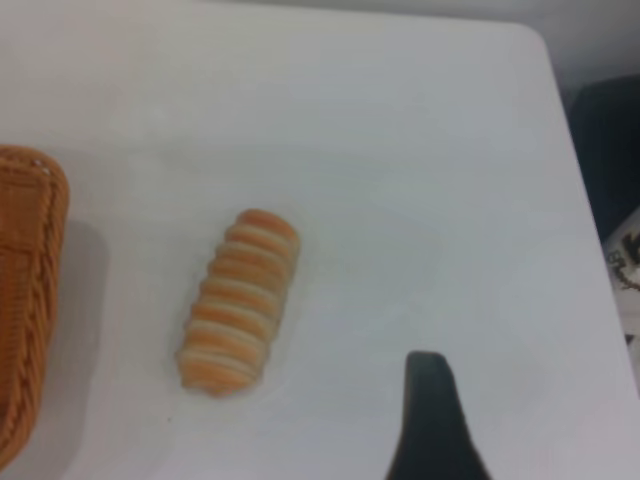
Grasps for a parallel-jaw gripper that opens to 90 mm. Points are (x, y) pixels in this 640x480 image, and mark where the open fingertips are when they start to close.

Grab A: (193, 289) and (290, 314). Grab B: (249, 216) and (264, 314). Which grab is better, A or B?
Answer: A

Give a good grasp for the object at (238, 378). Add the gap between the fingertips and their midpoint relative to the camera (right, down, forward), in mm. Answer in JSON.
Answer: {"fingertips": [[188, 289], [294, 318]], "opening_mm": 83, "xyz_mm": [-55, 45, 460]}

